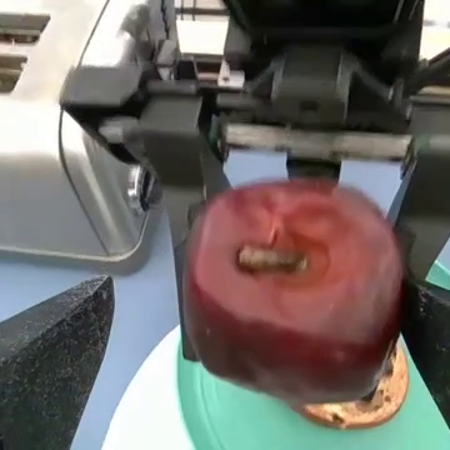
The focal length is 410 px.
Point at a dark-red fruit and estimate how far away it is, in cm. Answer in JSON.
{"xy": [293, 275], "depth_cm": 10.0}
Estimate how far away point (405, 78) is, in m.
0.14
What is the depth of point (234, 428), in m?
0.31
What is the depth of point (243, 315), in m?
0.10
